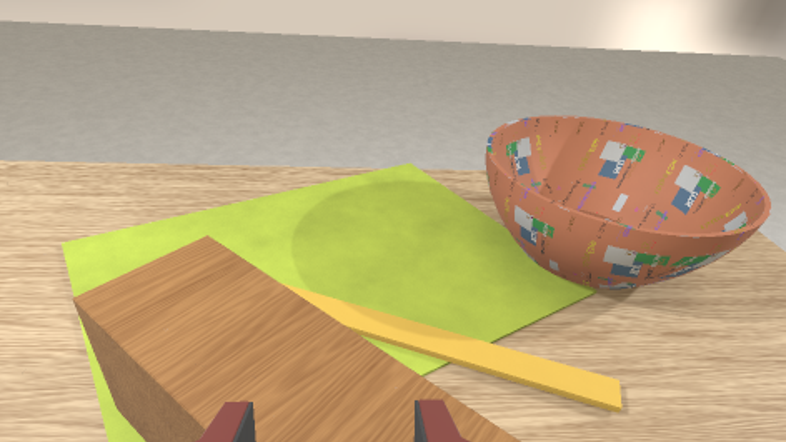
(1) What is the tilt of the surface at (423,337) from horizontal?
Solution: approx. 0°
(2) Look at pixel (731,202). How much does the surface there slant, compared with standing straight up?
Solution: approx. 18°
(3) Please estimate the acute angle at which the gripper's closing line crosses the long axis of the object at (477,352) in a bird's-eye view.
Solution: approx. 20°
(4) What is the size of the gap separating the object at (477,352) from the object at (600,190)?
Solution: approx. 8.4 cm
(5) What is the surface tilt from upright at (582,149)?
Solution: approx. 23°
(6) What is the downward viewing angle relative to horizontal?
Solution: approx. 32°
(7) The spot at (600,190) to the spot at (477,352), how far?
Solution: approx. 27.9 cm
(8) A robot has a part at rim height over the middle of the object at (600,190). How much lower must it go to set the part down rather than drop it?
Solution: approx. 8.2 cm
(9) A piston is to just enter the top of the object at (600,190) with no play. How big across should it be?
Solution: approx. 21.6 cm
